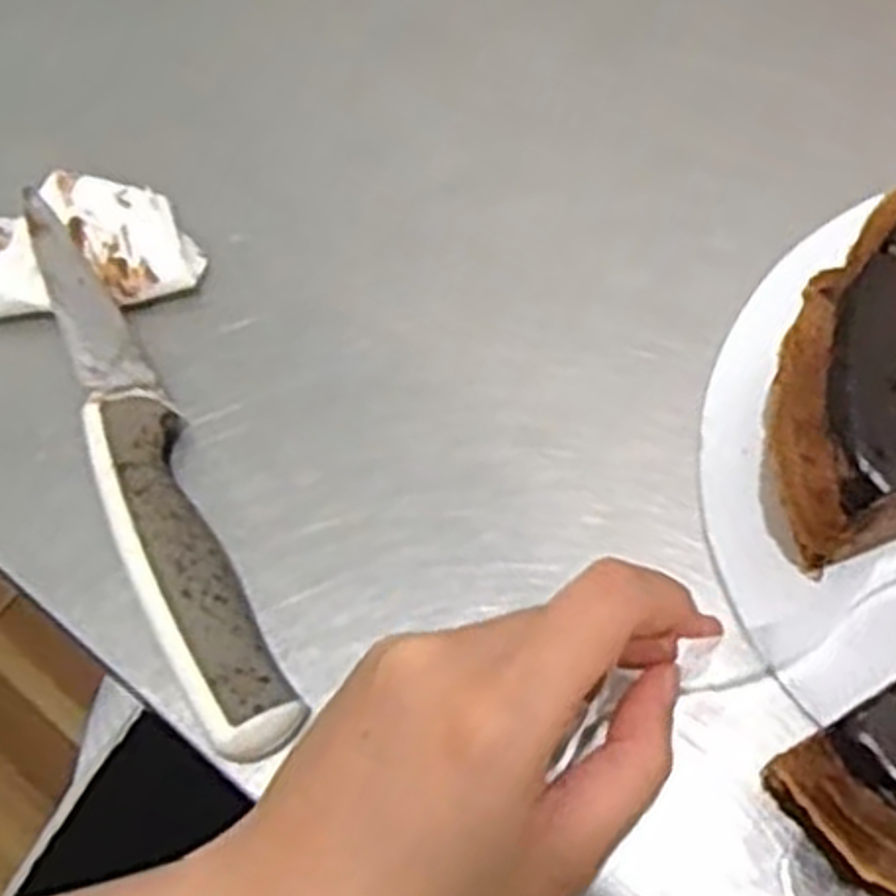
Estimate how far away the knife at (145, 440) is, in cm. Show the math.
Edge pixels: (26, 198), (271, 758)
True size across the view ≈ 17.8 cm
Size in pixels = √((271 − 26)² + (758 − 198)²) = 611 px
Focal length ≈ 1310 px
Distance = focal length × true size / size in pixels = 1310 × 17.8 / 611 = 38.2 cm
